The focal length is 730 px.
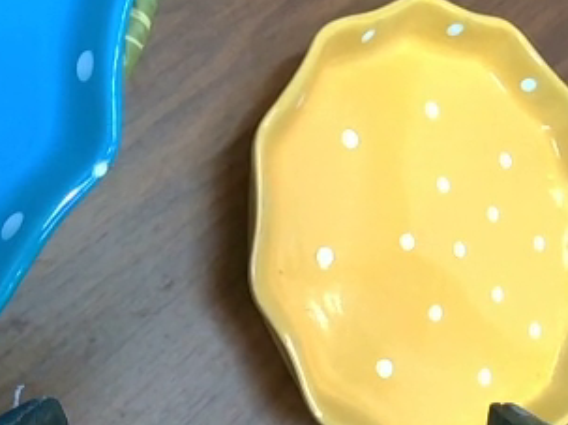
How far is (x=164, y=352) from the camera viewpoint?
0.816 ft

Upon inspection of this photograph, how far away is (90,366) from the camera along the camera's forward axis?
0.24 m

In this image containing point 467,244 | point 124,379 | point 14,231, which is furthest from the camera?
point 467,244

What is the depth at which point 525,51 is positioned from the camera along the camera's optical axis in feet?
1.07

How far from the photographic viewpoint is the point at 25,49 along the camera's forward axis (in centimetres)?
19.3

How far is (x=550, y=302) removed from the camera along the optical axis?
33.1 centimetres

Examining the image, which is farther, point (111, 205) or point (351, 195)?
point (351, 195)

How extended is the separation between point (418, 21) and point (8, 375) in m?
0.20

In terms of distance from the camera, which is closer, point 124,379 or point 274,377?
point 124,379

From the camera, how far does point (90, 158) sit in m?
0.18

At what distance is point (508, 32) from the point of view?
32.1 cm

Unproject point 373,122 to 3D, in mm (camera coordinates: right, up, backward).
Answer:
(36, 35, -296)

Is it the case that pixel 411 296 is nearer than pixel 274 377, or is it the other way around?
pixel 274 377

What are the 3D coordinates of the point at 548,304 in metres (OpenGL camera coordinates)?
(0.122, -0.042, -0.330)

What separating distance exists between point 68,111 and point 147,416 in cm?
10.7

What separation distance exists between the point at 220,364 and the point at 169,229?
51mm

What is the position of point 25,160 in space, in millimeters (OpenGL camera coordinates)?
(-65, 13, -189)

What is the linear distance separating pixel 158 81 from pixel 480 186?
14.5 centimetres

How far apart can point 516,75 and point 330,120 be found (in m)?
0.10

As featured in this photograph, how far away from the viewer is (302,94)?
0.27 meters

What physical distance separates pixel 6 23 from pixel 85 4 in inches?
0.79

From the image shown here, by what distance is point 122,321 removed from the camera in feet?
0.80

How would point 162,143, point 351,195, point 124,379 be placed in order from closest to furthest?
point 124,379
point 162,143
point 351,195
